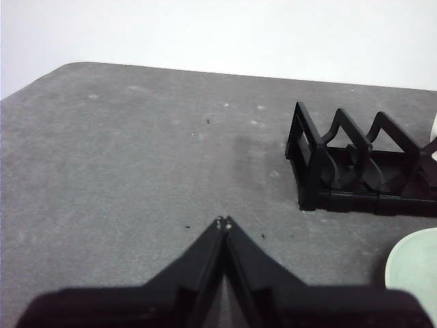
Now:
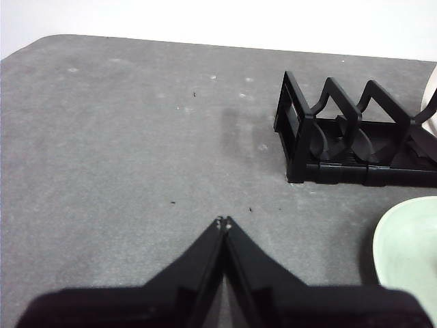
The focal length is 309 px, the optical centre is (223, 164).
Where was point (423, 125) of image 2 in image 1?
[433, 155]
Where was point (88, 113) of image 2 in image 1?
[107, 138]
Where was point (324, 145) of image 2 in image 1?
[335, 174]
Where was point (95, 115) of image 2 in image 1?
[114, 140]
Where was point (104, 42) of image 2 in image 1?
[122, 69]
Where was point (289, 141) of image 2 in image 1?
[300, 168]
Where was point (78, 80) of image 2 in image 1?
[98, 106]
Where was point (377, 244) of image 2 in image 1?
[389, 274]
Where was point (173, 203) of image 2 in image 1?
[188, 227]
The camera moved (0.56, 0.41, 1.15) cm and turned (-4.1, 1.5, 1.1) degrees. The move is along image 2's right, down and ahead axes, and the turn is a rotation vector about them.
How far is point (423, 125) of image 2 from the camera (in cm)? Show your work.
Same point in image 1: (433, 155)
Lens distortion: small
Corrected for the turn = (433, 155) rotated by (4.1, -1.5, -1.1) degrees = (422, 129)
Disparity in y = 129 - 125 = 4 px, too small to triangulate
Depth ≈ 41.1 cm
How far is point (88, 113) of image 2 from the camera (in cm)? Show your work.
Same point in image 1: (107, 138)
Lens distortion: small
Corrected for the turn = (107, 138) rotated by (4.1, -1.5, -1.1) degrees = (96, 118)
Disparity in x = 96 - 88 = 8 px, too small to triangulate
Depth ≈ 41.7 cm
